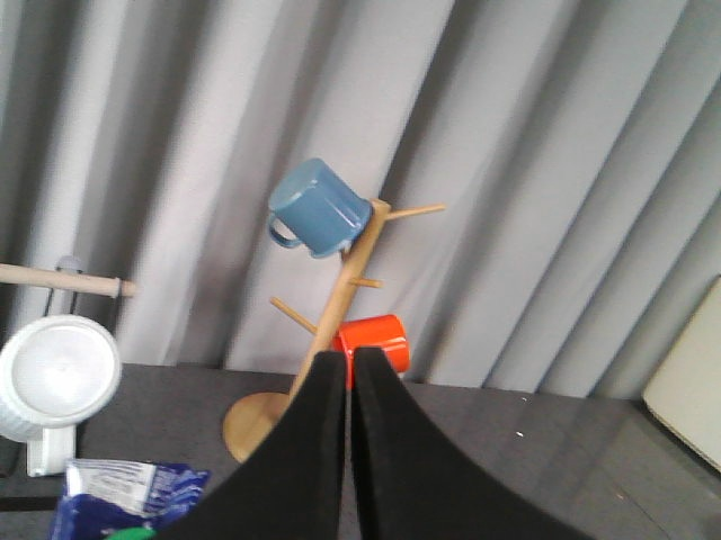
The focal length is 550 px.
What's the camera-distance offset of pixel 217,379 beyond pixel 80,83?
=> approximately 16.4 centimetres
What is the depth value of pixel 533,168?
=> approximately 72.7 centimetres
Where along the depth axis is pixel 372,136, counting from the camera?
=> approximately 61.5 centimetres
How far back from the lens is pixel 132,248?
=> approximately 61.6 centimetres
